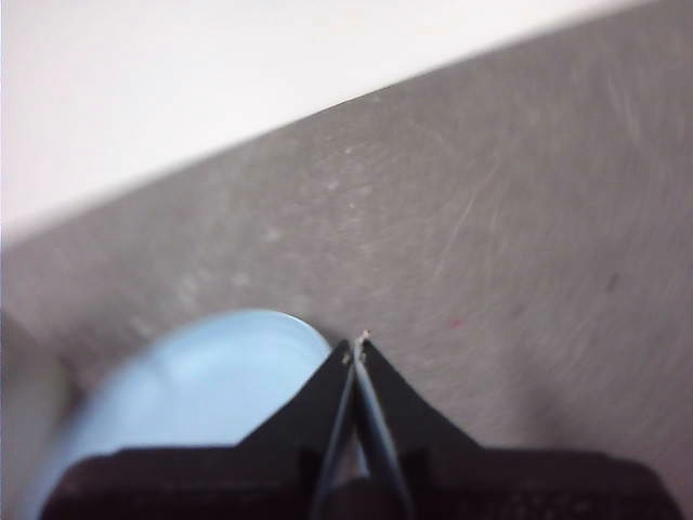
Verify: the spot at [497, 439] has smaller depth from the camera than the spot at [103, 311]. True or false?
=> true
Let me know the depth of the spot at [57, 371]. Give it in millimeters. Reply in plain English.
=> Its depth is about 352 millimetres.
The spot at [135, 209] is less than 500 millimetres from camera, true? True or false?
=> false
